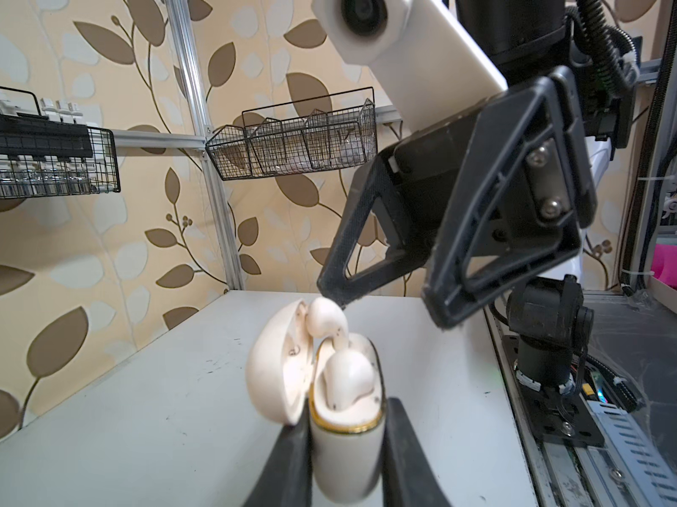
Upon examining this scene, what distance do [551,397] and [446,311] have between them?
1.308 ft

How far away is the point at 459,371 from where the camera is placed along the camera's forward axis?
1.453 ft

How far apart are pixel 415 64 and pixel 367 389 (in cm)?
12.8

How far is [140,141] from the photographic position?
0.65 metres

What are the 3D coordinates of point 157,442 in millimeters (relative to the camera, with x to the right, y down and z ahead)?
(-245, 241, 393)

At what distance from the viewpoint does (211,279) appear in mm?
850

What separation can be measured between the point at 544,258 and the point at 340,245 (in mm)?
81

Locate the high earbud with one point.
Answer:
(324,318)

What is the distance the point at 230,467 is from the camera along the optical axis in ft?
1.14

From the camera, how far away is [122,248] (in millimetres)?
626

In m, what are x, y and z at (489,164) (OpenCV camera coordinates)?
(0.049, -0.027, 0.091)

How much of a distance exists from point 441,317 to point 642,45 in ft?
2.44

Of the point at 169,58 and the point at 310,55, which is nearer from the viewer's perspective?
the point at 310,55

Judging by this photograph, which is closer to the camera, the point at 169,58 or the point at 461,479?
the point at 461,479

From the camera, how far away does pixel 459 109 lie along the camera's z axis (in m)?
0.14

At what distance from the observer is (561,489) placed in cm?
27.4

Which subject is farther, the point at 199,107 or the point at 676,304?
the point at 199,107

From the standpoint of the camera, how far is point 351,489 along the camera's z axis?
0.07 m
